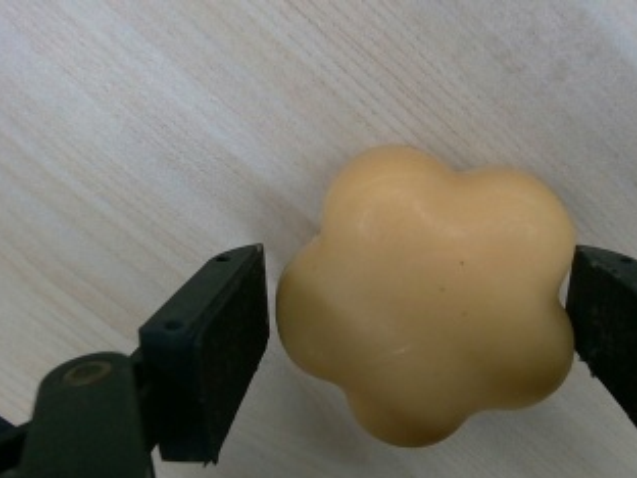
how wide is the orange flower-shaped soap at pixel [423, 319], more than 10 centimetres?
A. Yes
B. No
B
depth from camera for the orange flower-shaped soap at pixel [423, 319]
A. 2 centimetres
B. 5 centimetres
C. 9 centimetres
C
